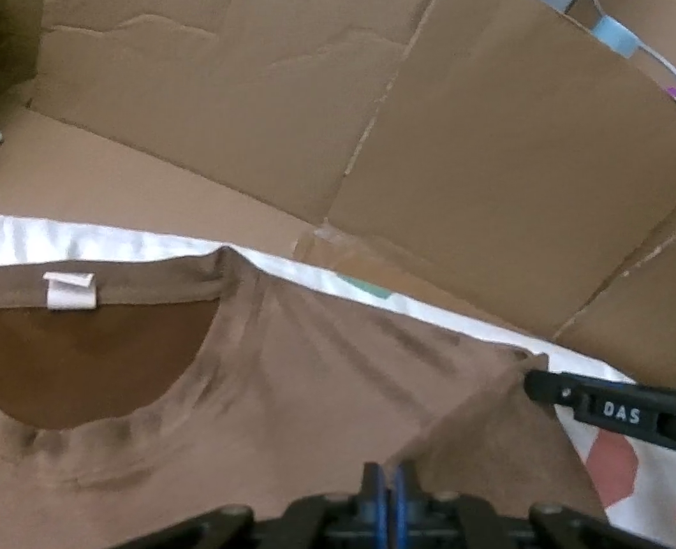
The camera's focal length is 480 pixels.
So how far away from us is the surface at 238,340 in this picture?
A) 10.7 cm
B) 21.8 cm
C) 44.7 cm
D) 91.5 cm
B
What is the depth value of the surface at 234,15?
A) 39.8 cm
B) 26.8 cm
B
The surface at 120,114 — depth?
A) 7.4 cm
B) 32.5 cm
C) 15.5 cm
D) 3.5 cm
B
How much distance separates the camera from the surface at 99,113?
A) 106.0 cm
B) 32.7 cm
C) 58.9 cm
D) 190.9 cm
B
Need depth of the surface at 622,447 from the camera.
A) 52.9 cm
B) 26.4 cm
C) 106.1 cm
B
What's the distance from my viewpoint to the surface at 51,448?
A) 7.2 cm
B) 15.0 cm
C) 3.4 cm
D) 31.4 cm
B
